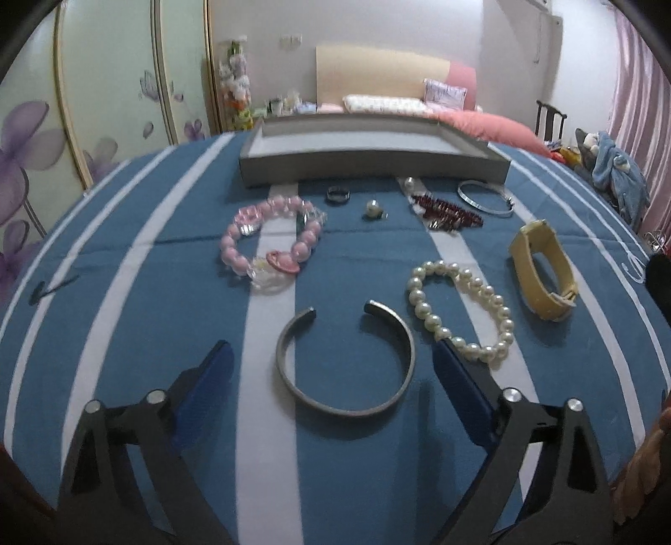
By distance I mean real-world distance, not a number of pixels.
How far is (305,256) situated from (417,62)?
237.2 centimetres

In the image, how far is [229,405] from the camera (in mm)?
103

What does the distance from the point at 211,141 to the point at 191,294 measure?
37.8cm

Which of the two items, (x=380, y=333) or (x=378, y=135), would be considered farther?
(x=378, y=135)

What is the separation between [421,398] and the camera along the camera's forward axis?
0.351 ft

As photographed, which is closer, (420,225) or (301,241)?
(301,241)

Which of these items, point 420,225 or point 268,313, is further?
point 420,225

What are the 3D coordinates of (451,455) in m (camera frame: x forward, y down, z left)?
(0.086, 0.082, -0.052)

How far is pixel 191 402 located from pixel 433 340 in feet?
0.386

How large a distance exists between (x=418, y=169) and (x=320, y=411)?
249 millimetres

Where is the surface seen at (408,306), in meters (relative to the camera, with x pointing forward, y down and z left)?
(0.145, 0.019, -0.043)

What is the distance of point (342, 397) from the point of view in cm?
10.9

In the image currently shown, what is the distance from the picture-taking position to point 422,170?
25.4cm

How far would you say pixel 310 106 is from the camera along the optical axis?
5.694 feet

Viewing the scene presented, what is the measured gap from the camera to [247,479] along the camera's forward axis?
79 millimetres

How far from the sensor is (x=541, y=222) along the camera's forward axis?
149 millimetres

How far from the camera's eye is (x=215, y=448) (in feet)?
0.286
